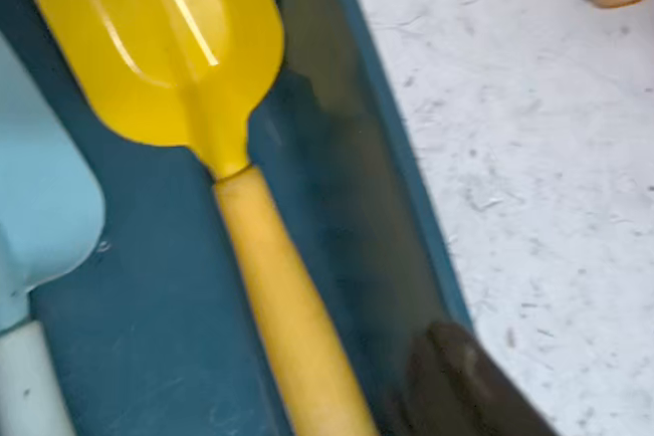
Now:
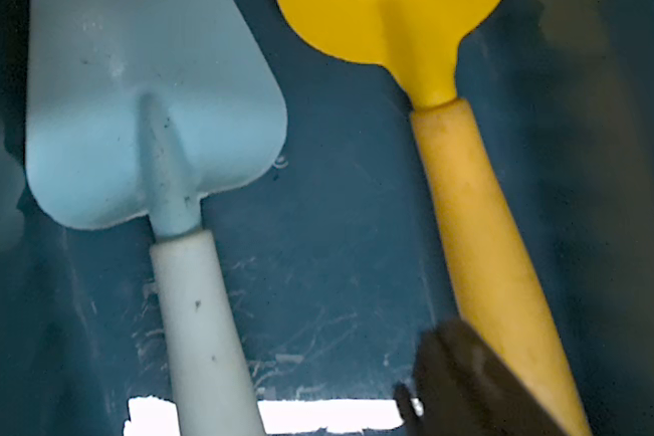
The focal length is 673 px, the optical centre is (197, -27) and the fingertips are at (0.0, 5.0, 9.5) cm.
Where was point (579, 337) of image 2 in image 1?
[369, 363]
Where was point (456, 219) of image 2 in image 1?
[256, 273]
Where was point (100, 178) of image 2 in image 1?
out of view
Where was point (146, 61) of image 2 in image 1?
out of view
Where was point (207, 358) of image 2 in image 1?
out of view
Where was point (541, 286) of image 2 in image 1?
[332, 322]
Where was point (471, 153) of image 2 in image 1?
[264, 213]
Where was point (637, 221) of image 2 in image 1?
[390, 251]
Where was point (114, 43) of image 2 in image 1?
out of view
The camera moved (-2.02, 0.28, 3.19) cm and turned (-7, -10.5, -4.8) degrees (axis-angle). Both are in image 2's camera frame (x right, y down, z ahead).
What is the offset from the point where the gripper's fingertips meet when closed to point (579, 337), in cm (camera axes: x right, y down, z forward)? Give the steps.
In image 1: (369, 363)
Lens distortion: small
Without the rotation = (369, 363) rotated by (7, 10.5, 4.8) degrees = (462, 297)
Disparity in x = 462 - 579 = -117 px
Pixels from centre = 462 - 197 = 265 px
Depth = (focal length * move right - pixels from centre * move ahead) / disparity = (673 * (-2.02) - 265 * 3.19) / (-117) = (-1359.46 - 845.35) / (-117) = -2204.81 / (-117) = 18.8 cm
Right of the camera: about 10.7 cm
Down from the camera: about 9.5 cm
Offset = (right, down, depth) - fingertips = (10.7, 9.5, 18.8) - (0.0, 5.0, 9.5) = (10.7, 4.5, 9.3) cm
If I closed now, would that point be between the fingertips? no
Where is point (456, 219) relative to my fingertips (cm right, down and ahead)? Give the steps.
In image 1: (256, 273)
Lens distortion: small
Without the rotation = (256, 273) rotated by (7, 10.5, 4.8) degrees = (356, 195)
Disparity in x = 356 - 456 = -100 px
Pixels from centre = 356 - 197 = 159 px
Depth = (focal length * move right - pixels from centre * move ahead) / disparity = (673 * (-2.02) - 159 * 3.19) / (-100) = (-1359.46 - 507.21) / (-100) = -1866.67 / (-100) = 18.7 cm
Right of the camera: about 7.2 cm
Down from the camera: about 6.4 cm
Offset = (right, down, depth) - fingertips = (7.2, 6.4, 18.7) - (0.0, 5.0, 9.5) = (7.2, 1.4, 9.2) cm
If I closed now, would that point be between the fingertips? no
